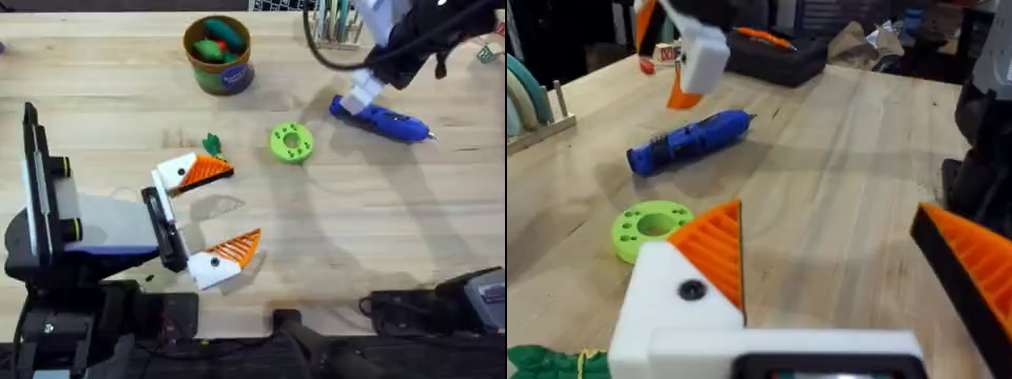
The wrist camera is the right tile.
<question>The plate rack at (540, 134) and the small dark-green vegetable at (553, 362): which one is nearer to the camera?</question>
<answer>The small dark-green vegetable</answer>
<question>Does a 0.8 in opening suffice to grasp the blue screwdriver at (690, 142) across its width?</question>
<answer>No</answer>
<question>what depth is the blue screwdriver at (690, 142) at
I need it in inches. Round it.</question>
<answer>About 21 in</answer>
<question>Between the small dark-green vegetable at (553, 362) and the plate rack at (540, 134), what's the distance in inches? Round it.</question>
<answer>About 16 in</answer>
